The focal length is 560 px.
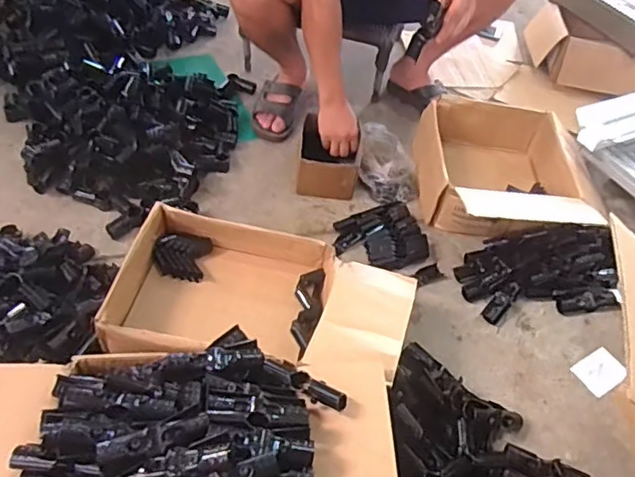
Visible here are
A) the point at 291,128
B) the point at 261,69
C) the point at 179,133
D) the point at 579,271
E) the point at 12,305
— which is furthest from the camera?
the point at 261,69

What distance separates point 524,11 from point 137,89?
4.497 feet

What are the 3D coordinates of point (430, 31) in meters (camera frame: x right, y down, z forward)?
(0.210, -0.384, 1.049)

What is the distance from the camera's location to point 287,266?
1034mm

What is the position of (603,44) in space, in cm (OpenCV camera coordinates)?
(80.7, -54.9, 159.5)

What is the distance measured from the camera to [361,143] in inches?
52.92

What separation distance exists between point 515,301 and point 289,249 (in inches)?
18.22

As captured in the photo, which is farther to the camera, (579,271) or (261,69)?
(261,69)

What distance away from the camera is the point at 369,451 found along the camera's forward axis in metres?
0.730

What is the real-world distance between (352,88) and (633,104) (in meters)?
0.664

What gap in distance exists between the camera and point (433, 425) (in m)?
0.897

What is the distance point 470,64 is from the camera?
1.679m

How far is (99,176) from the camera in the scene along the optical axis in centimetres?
114.9

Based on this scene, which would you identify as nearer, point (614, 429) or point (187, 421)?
point (187, 421)

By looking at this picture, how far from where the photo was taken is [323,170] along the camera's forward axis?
4.028ft

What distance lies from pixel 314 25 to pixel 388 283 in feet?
1.881

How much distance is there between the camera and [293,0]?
1.176 meters

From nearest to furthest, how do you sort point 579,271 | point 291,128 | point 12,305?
point 12,305
point 579,271
point 291,128

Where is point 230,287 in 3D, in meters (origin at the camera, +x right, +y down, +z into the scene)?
(-0.157, 0.089, 1.021)

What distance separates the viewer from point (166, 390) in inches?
28.78

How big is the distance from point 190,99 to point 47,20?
0.501m

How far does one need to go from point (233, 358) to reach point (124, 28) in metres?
1.070

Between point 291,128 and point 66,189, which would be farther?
point 291,128
